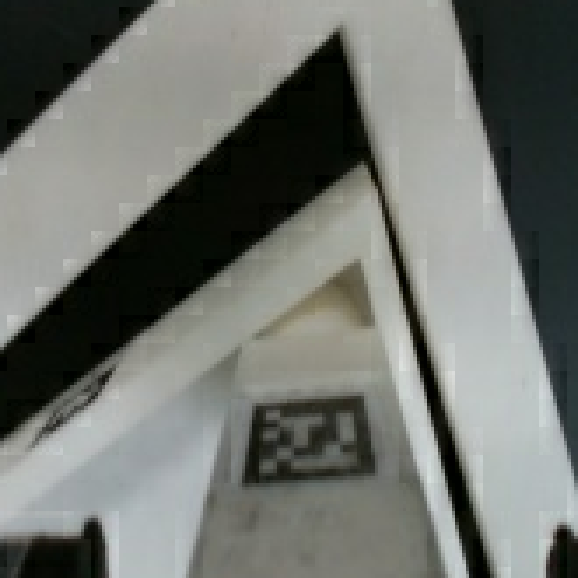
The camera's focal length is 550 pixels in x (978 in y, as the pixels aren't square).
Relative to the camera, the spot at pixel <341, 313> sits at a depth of 4.8 in.
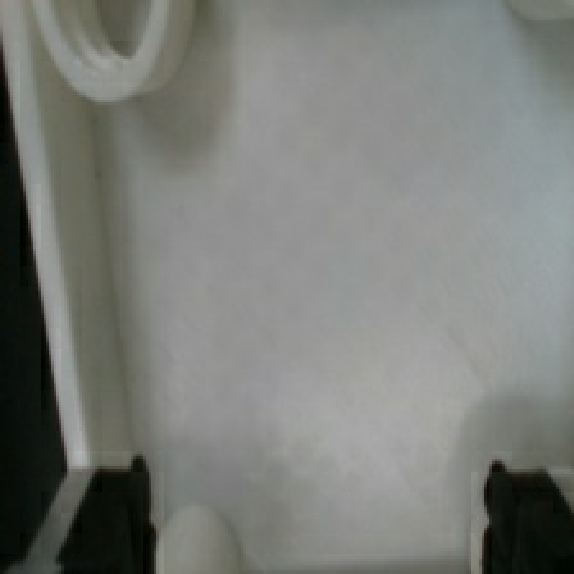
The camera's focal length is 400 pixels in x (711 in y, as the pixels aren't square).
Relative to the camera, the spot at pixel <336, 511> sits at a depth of 5.7 in.
